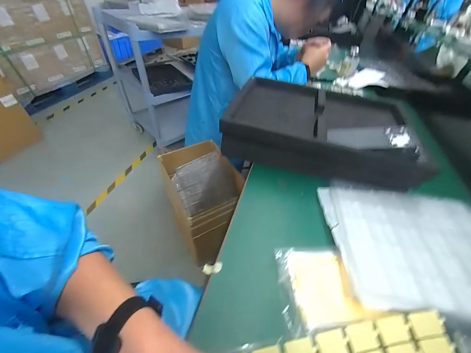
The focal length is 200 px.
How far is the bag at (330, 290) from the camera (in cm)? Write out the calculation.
Opposite edges: (281, 313), (389, 313)
True span ≈ 16.0 cm
Apparent span = 389 − 281 = 108 px
Depth = focal length × true span / apparent span = 200 × 16.0 / 108 = 29.6 cm
